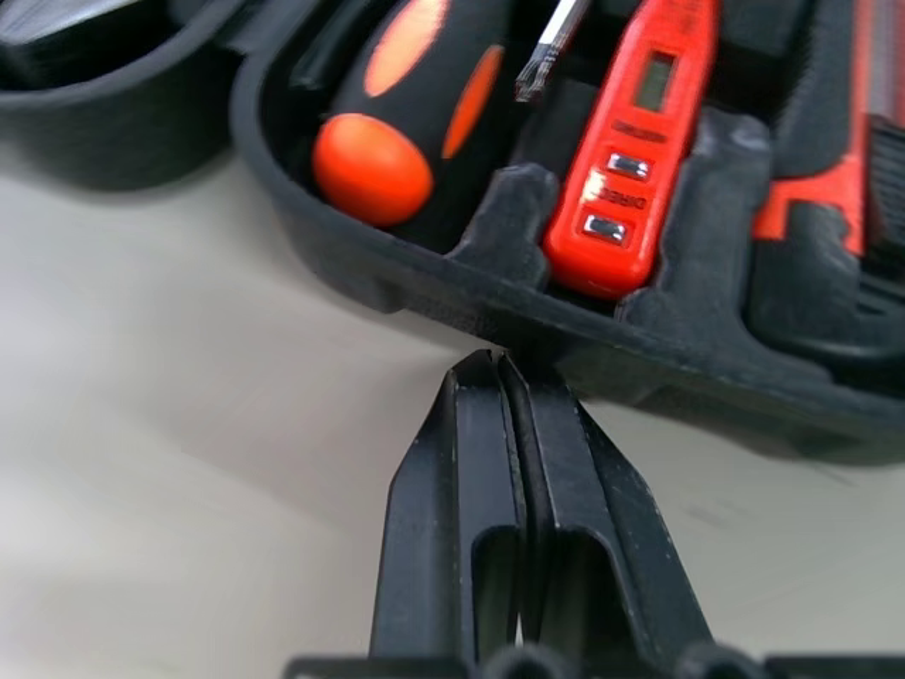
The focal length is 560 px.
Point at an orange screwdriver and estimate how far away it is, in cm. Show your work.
Position in the image: (410, 102)
Edge pixels: (353, 63), (471, 131)
Size in pixels = sqrt((471 - 353)**2 + (131 - 63)**2) = 136 px
Actual size ~ 2.3 cm
Depth = focal length * actual size / size in pixels = 560 * 2.3 / 136 = 9.5 cm
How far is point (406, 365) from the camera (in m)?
0.102
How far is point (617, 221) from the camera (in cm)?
9.3
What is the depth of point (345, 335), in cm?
10.3
